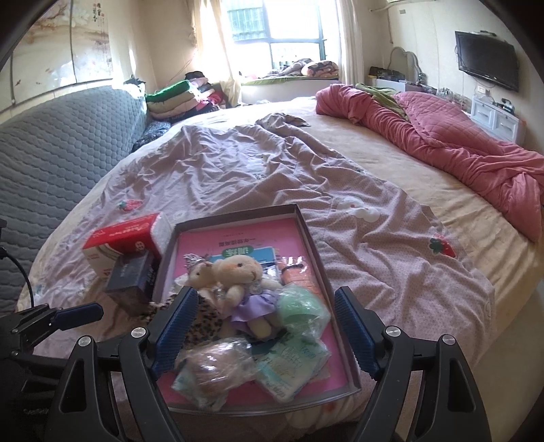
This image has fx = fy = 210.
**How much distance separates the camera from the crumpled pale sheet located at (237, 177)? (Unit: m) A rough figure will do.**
0.54

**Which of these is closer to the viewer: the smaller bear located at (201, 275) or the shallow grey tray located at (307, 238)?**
smaller bear

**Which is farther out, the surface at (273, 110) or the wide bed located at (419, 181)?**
surface at (273, 110)

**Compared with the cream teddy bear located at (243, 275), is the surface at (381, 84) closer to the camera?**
no

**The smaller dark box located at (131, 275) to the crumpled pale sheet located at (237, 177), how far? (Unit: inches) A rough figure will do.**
15

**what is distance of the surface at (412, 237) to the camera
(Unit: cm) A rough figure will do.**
29

